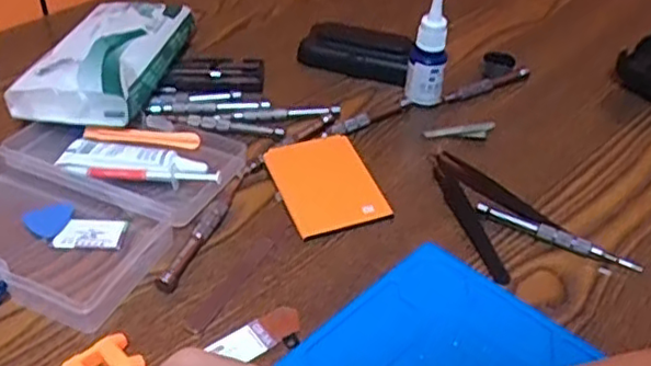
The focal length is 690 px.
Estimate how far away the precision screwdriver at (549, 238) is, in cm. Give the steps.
Edge pixels: (475, 206), (643, 270)
Physical size across the view ≈ 11.5 cm
Apparent size = √((643 − 475)² + (270 − 206)²) = 180 px
Distance from the camera = focal length × physical size / apparent size = 690 × 11.5 / 180 = 44.1 cm
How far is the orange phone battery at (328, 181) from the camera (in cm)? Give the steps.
Edge pixels: (305, 141), (347, 228)
Physical size across the view ≈ 6.6 cm
Apparent size = √((347 − 305)² + (228 − 141)²) = 97 px
Distance from the camera = focal length × physical size / apparent size = 690 × 6.6 / 97 = 46.9 cm
